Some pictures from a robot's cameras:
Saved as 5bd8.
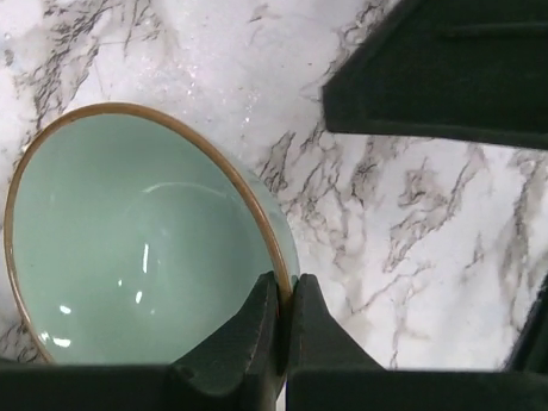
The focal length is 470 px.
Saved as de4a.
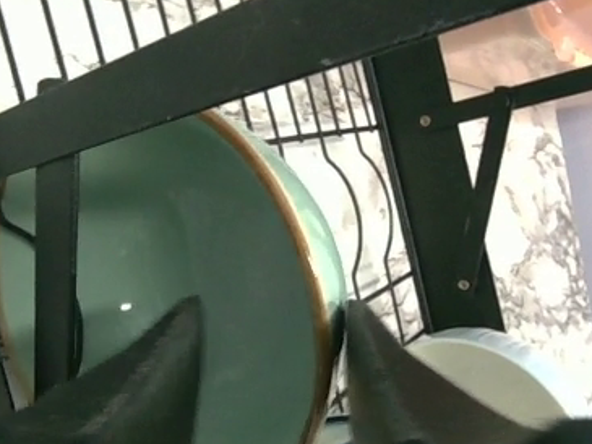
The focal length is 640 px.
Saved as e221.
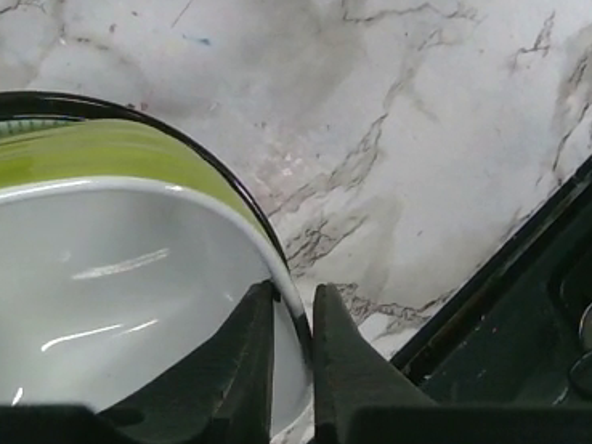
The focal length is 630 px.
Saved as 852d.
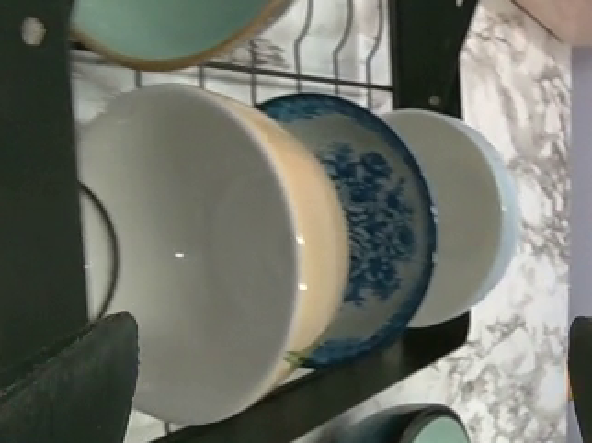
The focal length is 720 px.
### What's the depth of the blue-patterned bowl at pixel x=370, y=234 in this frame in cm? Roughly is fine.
34

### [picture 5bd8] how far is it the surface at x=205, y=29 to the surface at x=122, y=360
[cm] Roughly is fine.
17

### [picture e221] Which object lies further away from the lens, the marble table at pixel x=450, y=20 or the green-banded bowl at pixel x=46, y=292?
marble table

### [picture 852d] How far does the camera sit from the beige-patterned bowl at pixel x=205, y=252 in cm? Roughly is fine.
28

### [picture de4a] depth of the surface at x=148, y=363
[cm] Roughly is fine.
10

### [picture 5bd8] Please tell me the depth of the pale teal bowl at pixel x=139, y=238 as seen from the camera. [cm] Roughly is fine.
18

